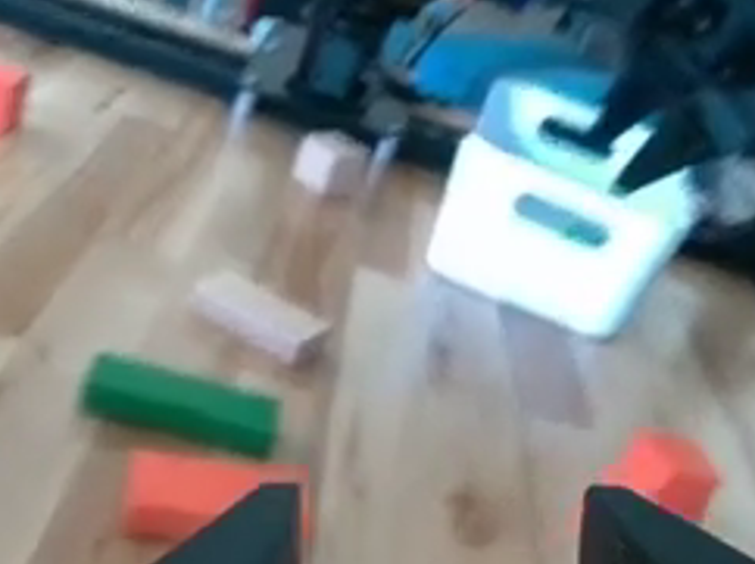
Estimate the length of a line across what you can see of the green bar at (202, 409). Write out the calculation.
Real size ≈ 7.4 cm
Edge pixels: (86, 380), (276, 429)
Apparent size = √((276 − 86)² + (429 − 380)²) = 196 px
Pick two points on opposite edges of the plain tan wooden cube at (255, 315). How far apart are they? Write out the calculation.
Real size ≈ 6.6 cm
Edge pixels: (197, 283), (320, 350)
Apparent size = √((320 − 197)² + (350 − 283)²) = 140 px
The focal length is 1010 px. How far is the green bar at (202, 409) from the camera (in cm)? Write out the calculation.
Depth = focal length × real size ÷ apparent size = 1010 × 7.4 ÷ 196 = 38.1 cm
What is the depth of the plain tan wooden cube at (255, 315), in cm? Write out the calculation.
Depth = focal length × real size ÷ apparent size = 1010 × 6.6 ÷ 140 = 47.6 cm
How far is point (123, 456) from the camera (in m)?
0.370
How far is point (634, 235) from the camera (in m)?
0.558
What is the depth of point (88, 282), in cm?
46.2
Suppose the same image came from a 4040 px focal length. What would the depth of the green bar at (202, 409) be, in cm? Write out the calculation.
Depth = focal length × real size ÷ apparent size = 4040 × 7.4 ÷ 196 = 152.5 cm
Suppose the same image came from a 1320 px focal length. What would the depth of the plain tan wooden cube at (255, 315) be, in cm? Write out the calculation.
Depth = focal length × real size ÷ apparent size = 1320 × 6.6 ÷ 140 = 62.2 cm
